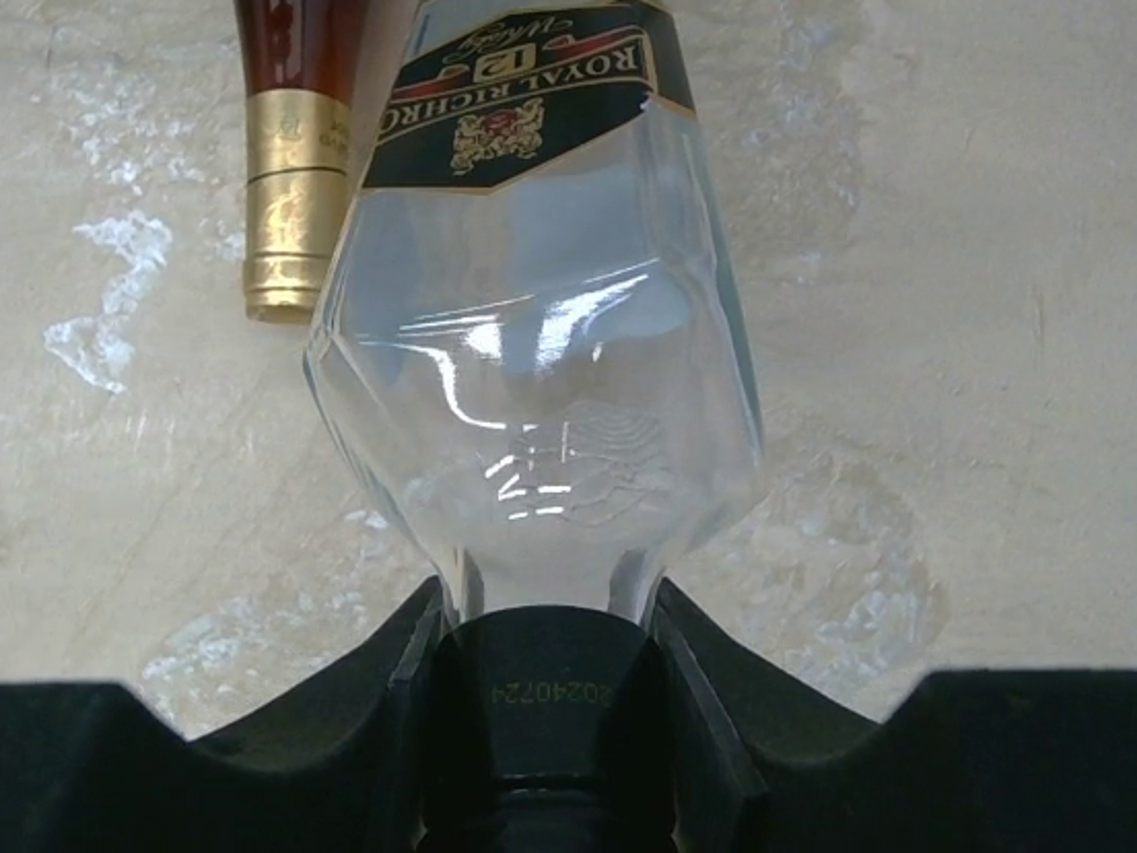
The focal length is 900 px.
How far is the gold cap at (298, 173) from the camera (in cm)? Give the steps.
Real span: about 6.5 cm
Endpoints: (295, 323), (301, 92)
Span in pixels = sqrt((301 - 295)^2 + (323 - 92)^2) = 231 px
Distance = focal length * real span / span in pixels = 900 * 6.5 / 231 = 25.3 cm
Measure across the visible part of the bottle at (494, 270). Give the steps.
Real span: about 6.6 cm
Endpoints: (320, 310), (720, 220)
Span in pixels = sqrt((720 - 320)^2 + (310 - 220)^2) = 410 px
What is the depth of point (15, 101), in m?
0.304
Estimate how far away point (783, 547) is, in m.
0.283
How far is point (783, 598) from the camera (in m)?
0.281
